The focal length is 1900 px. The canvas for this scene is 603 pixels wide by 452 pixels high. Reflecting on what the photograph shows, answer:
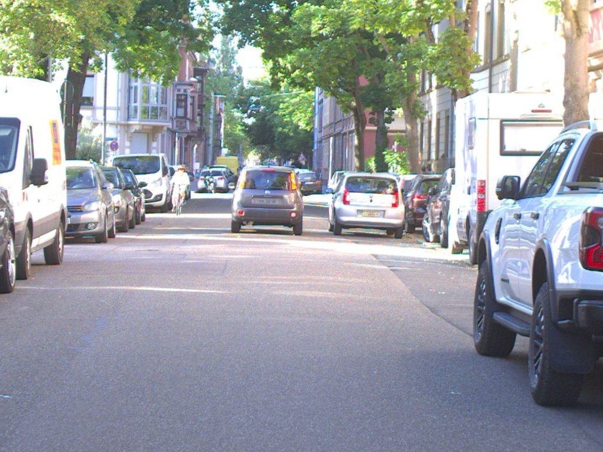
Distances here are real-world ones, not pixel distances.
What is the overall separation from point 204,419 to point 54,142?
1468 centimetres

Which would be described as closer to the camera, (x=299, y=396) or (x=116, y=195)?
(x=299, y=396)

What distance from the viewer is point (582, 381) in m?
12.0

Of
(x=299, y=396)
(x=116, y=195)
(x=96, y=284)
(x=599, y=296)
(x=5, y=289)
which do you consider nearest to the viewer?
(x=599, y=296)

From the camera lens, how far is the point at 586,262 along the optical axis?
37.4 feet

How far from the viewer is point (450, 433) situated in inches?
433

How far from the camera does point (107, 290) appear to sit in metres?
22.0

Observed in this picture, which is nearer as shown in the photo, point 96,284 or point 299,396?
point 299,396

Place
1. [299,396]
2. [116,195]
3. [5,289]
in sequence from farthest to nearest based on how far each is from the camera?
1. [116,195]
2. [5,289]
3. [299,396]

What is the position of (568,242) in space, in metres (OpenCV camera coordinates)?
(1.67, 0.10, 11.93)

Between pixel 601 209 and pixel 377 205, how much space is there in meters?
32.4

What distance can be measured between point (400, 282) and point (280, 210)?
16.4m

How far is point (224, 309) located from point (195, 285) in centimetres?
344

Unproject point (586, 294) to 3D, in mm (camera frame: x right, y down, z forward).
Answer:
(1674, 397, 11246)

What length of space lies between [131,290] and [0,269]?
2466mm

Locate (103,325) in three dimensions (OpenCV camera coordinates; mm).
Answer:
(-1830, 911, 17548)

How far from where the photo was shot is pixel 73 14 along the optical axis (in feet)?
126

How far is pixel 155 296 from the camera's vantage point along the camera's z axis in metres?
21.1

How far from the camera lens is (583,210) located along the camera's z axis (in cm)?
1176

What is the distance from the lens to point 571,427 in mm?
11404

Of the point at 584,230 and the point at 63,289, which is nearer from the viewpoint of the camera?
the point at 584,230

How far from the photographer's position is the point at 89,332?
16982mm

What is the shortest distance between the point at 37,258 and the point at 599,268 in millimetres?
13866
